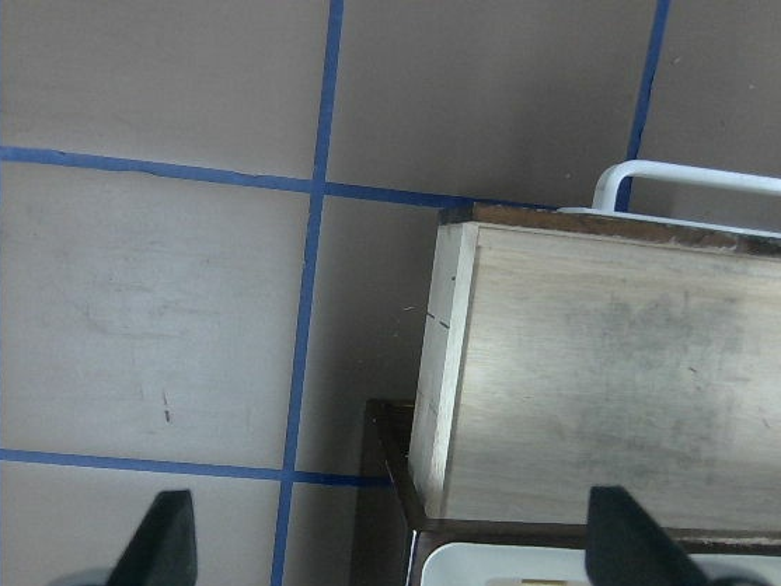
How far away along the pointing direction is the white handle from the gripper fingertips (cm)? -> About 22.5 centimeters
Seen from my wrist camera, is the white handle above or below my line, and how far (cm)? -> Up 8.6 centimeters
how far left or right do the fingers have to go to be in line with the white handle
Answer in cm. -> Right 14.9 centimeters
